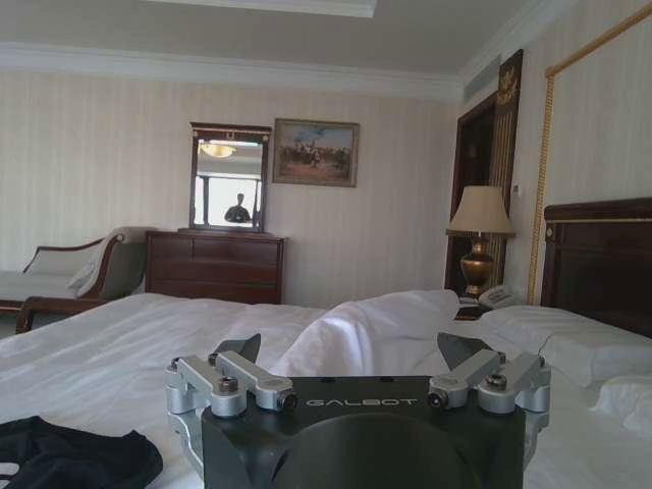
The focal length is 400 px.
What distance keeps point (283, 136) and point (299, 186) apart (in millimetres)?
498

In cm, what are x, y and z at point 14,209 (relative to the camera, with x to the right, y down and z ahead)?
(-293.7, -38.5, 374.9)

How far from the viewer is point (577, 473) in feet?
2.508

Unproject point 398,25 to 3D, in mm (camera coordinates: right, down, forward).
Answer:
(526, -1649, 2933)

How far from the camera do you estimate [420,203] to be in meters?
3.884

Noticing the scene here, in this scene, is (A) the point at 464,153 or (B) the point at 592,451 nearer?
(B) the point at 592,451

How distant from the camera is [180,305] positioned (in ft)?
5.612

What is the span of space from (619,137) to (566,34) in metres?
0.817

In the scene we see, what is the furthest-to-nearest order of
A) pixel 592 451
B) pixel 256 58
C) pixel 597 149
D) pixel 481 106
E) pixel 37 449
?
pixel 256 58 → pixel 481 106 → pixel 597 149 → pixel 592 451 → pixel 37 449

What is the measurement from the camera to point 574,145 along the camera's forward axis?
2052 millimetres

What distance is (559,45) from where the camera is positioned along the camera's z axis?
223.4cm

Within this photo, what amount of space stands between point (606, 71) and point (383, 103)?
7.172ft

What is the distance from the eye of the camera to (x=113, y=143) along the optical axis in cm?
375.0

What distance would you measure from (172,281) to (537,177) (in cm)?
281.8

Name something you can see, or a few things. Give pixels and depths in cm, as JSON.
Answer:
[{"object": "lamp", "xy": [479, 237], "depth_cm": 261.4}]

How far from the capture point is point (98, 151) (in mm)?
3749

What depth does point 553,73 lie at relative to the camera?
7.430ft

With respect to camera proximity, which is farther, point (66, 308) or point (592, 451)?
point (66, 308)
